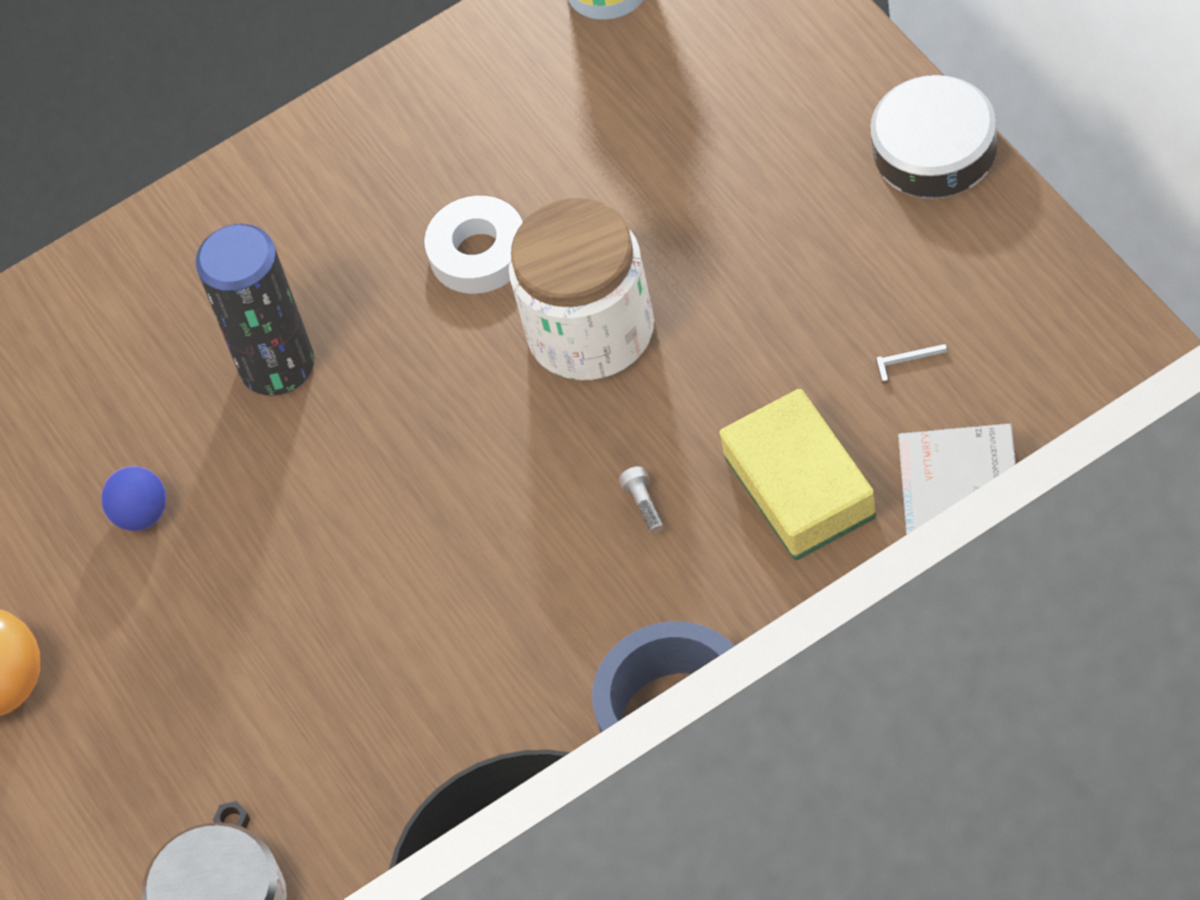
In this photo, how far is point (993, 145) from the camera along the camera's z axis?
232.0cm

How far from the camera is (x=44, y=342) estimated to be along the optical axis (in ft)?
7.765

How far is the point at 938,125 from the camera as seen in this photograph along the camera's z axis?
231.9 cm

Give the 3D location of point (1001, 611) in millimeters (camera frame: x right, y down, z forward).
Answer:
(192, 77, 1634)

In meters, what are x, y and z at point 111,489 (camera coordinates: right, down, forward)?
(-0.322, 0.026, 2.245)

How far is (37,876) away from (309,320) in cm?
43.8

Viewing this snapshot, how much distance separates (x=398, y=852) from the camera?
2013 mm

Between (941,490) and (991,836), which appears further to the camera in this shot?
(941,490)

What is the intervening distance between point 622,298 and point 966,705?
1.990ft

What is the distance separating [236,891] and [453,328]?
17.57 inches

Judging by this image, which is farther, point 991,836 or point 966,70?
point 966,70

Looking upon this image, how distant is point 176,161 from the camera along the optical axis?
3.566m

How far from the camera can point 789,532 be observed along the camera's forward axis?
216.6cm

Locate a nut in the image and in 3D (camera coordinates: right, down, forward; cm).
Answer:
(230,810), at (-23.3, 22.7, 214.5)

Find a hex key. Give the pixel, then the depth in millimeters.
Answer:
(903, 358), 2258 millimeters

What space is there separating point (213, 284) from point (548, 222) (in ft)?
0.731

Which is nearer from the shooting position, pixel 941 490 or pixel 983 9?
pixel 941 490

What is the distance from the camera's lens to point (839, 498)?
85.57 inches

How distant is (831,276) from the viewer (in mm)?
2307
